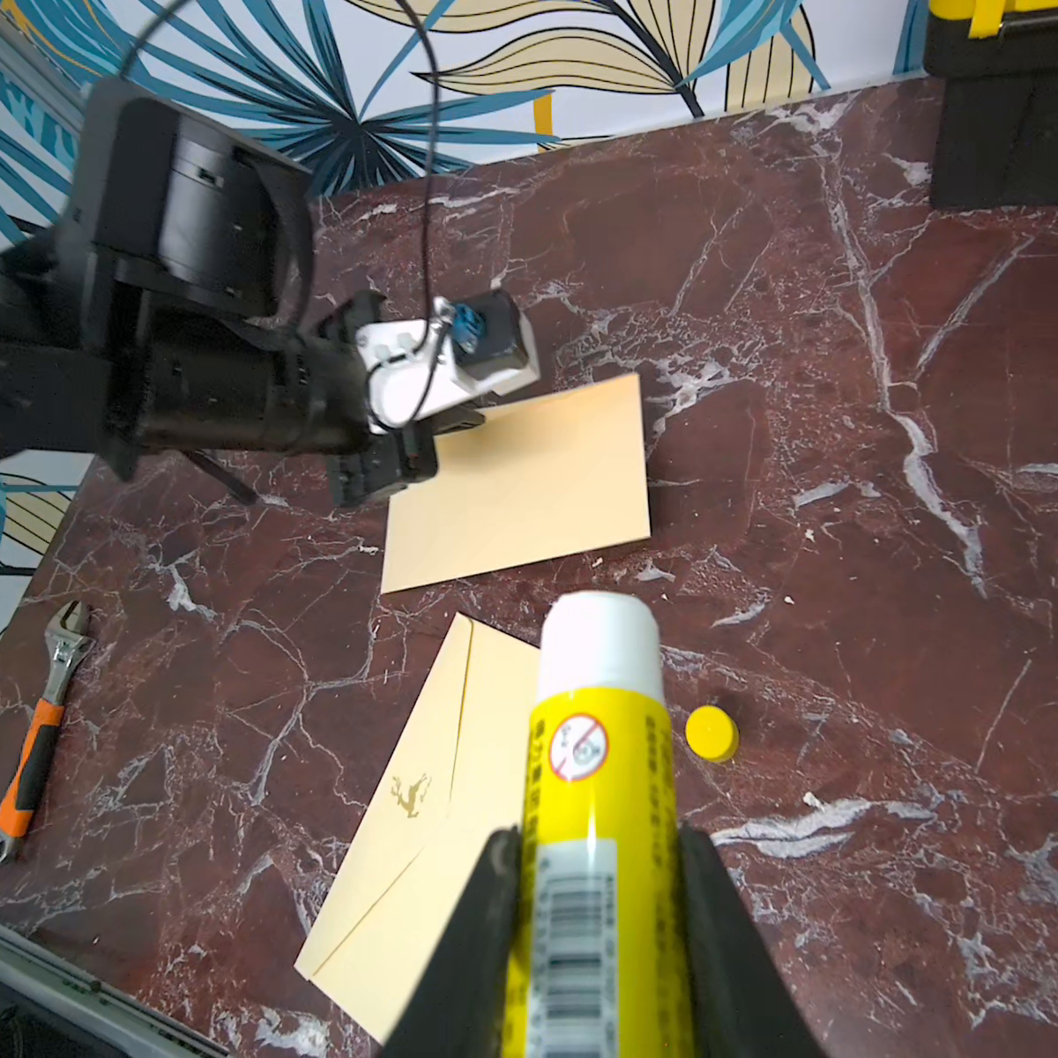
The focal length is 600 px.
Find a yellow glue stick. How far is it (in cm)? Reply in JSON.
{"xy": [599, 724], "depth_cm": 9.4}
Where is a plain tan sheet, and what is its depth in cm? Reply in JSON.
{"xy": [531, 484], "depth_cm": 43.1}
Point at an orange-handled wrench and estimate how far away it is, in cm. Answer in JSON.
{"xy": [37, 741], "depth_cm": 49.8}
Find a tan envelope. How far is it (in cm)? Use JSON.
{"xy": [421, 823], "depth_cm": 37.4}
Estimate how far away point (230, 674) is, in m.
0.473
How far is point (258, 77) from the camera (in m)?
0.608
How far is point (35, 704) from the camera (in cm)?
53.6
